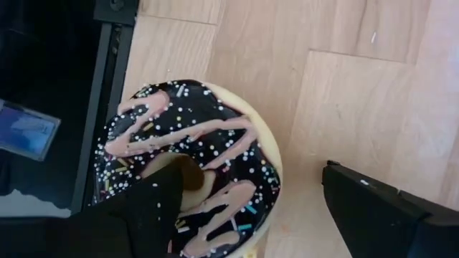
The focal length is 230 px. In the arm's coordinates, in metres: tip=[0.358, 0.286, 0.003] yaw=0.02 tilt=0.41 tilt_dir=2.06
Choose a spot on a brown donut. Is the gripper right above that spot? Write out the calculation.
Brown donut: at (214, 155)
Going straight down, the gripper lands at: (252, 168)
Gap right in the image ~ -0.013 m
Gap up in the image ~ 0.008 m
Image right, in the arm's axes = (cos(yaw), sin(yaw)) = (cos(0.02), sin(0.02)) = (1.000, 0.020)
Image up, in the arm's axes = (-sin(yaw), cos(yaw)) = (-0.020, 1.000)
Move = gap right * image right + gap up * image up = -0.013 * (1.000, 0.020) + 0.008 * (-0.020, 1.000) = (-0.013, 0.008) m
Target = tip + move = (0.358, 0.286) + (-0.013, 0.008) = (0.345, 0.294) m
Distance to move = sqrt((-0.013)**2 + 0.008**2) = 0.015 m
Lined up (within 0.02 m)? 0.015 < 0.02, so yes
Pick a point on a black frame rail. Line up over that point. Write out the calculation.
Black frame rail: at (97, 122)
Going straight down, the gripper lands at: (252, 168)
Gap right in the image ~ -0.090 m
Gap up in the image ~ 0.022 m
Image right, in the arm's axes = (cos(yaw), sin(yaw)) = (cos(0.02), sin(0.02)) = (1.000, 0.020)
Image up, in the arm's axes = (-sin(yaw), cos(yaw)) = (-0.020, 1.000)
Move = gap right * image right + gap up * image up = -0.090 * (1.000, 0.020) + 0.022 * (-0.020, 1.000) = (-0.090, 0.020) m
Target = tip + move = (0.358, 0.286) + (-0.090, 0.020) = (0.268, 0.306) m
Distance to move = sqrt((-0.090)**2 + 0.020**2) = 0.092 m
Lined up before moving (within 0.02 m)? 0.092 >= 0.02, so no
